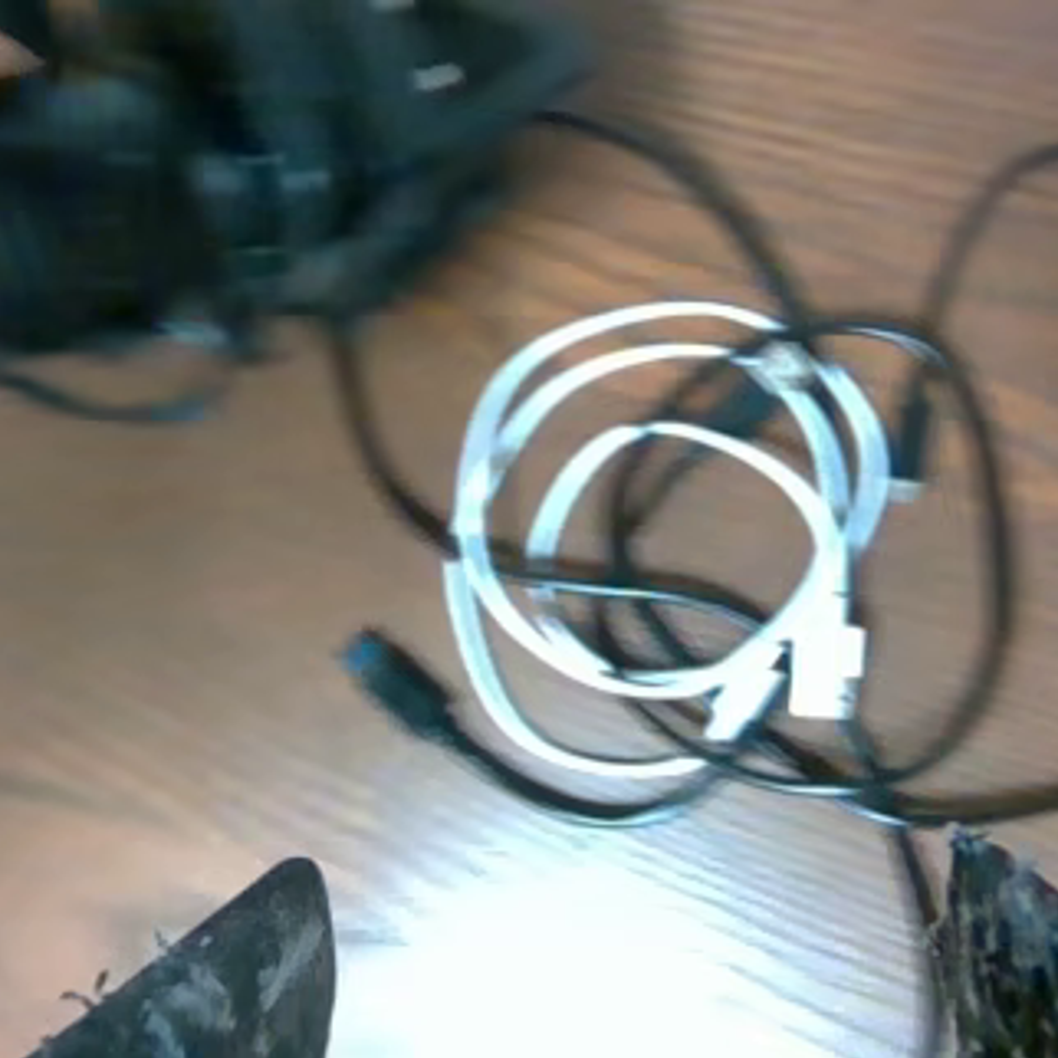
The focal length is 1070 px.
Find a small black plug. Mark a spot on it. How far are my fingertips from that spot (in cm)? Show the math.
Where the fingertips would meet: at (612, 978), depth ~ 9.5 cm
Small black plug: at (386, 671), depth ~ 33.6 cm
Forward = object depth - fingertip depth = 33.6 - 9.5 = 24.1 cm
Right of the fingertips ~ -7.2 cm
Down from the fingertips ~ -0.8 cm
Straight-line distance = sqrt(forward**2 + right**2 + down**2) = sqrt(24.1**2 + (-7.2)**2 + (-0.8)**2) = 25.2 cm
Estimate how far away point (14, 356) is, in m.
0.230
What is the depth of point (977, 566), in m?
0.291
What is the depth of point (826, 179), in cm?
31.2
